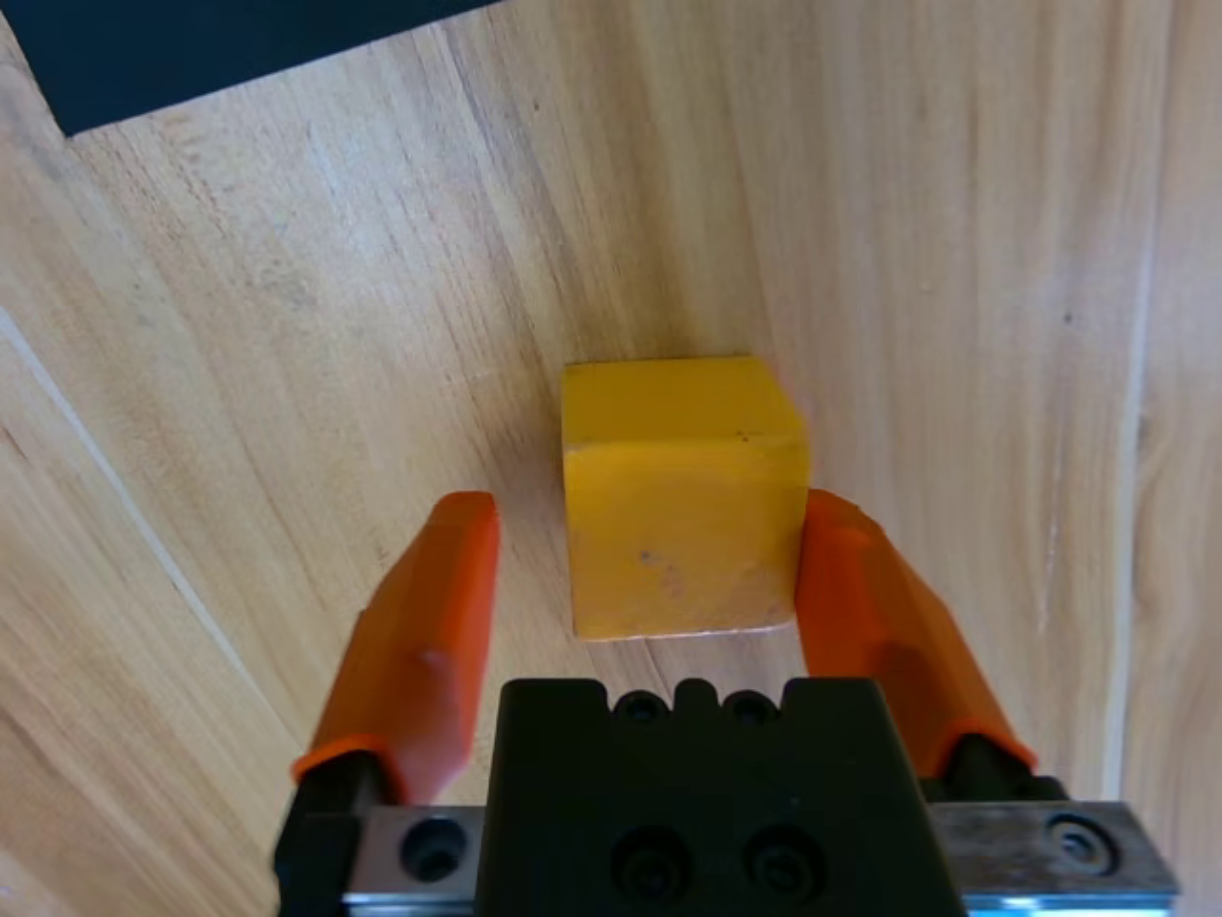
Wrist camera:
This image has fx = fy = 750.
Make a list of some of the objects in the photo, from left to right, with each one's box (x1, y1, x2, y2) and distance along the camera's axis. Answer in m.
black flat sheet: [0, 0, 495, 136], 0.122 m
yellow cube: [561, 357, 810, 640], 0.120 m

